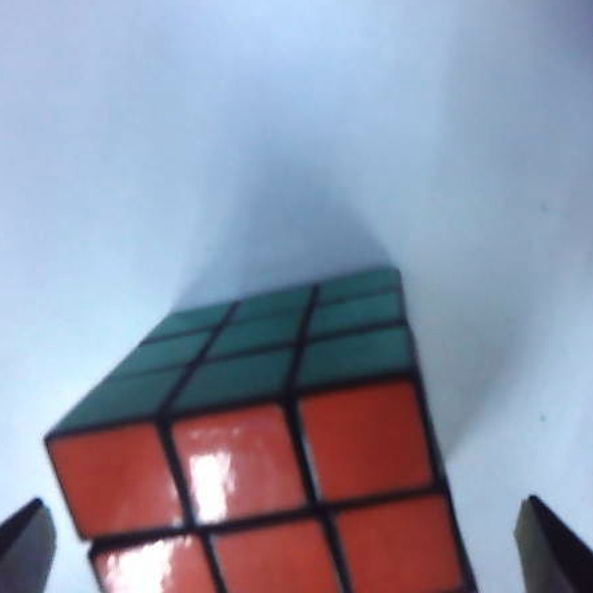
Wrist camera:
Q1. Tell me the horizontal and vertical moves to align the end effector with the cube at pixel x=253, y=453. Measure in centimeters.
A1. left by 0.5; up by 1.1

